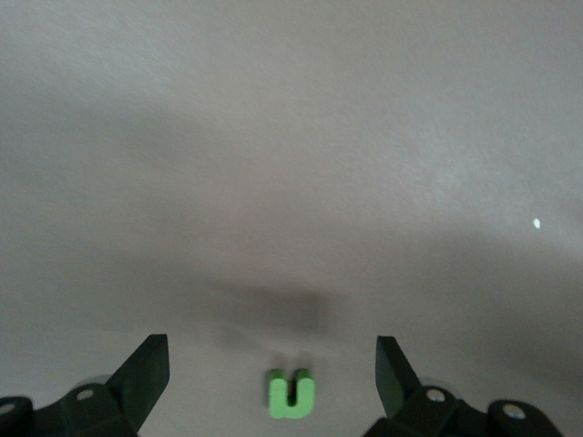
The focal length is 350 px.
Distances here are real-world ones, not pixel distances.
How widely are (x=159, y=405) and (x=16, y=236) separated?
0.111 meters

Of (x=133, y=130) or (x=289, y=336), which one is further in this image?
(x=289, y=336)

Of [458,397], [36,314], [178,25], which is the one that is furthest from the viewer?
[458,397]

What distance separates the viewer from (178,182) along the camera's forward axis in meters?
0.165

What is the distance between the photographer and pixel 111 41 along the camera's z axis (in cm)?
15.1

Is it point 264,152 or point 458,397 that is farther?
point 458,397

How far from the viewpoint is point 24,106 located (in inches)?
6.07

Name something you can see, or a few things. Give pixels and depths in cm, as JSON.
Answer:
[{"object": "small green letter", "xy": [291, 393], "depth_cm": 18.8}]

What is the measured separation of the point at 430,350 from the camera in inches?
7.50

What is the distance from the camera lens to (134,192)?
0.539 ft

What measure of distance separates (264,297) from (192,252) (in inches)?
1.65

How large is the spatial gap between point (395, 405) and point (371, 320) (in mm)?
67

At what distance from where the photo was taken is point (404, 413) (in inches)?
3.71

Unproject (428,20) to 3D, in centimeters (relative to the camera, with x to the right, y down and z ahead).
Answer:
(6.1, -9.1, 15.8)

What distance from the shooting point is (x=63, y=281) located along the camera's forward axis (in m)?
0.170

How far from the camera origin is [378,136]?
16.6 centimetres

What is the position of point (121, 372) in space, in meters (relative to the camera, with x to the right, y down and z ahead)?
(-0.058, 0.051, 0.118)

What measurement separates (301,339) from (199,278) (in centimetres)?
6.1
